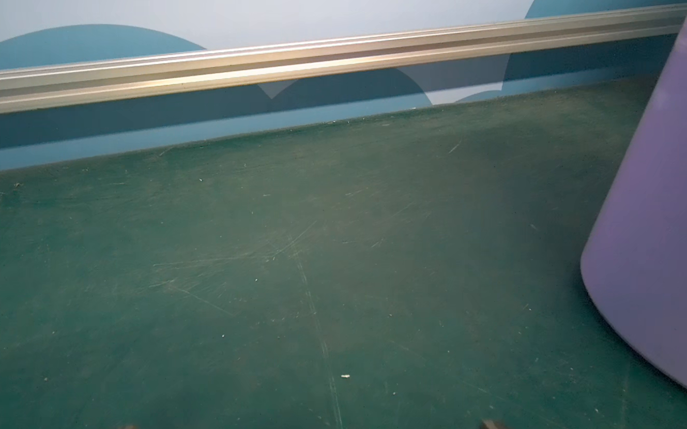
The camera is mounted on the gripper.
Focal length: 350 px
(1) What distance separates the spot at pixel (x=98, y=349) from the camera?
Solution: approx. 18.3 cm
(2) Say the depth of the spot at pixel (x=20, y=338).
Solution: approx. 18.4 cm
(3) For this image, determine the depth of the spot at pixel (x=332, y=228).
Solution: approx. 27.6 cm
